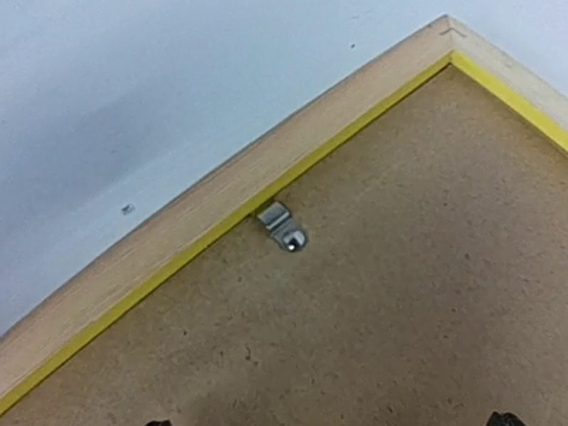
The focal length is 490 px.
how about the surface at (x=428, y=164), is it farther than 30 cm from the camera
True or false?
false
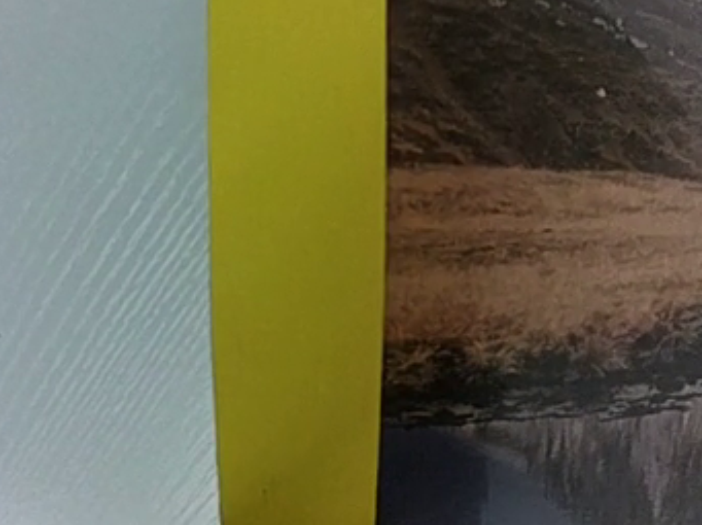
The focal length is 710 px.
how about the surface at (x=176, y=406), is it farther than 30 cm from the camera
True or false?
false
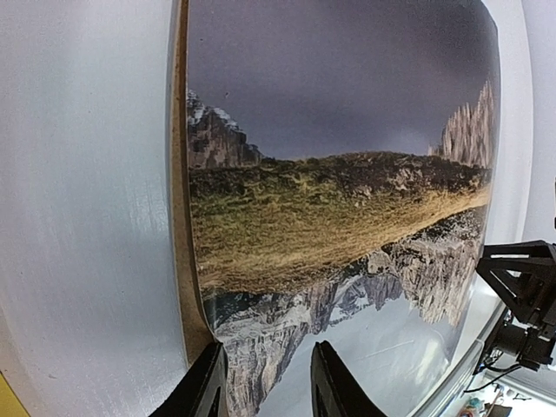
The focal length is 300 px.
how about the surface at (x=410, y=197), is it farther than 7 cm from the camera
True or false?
true
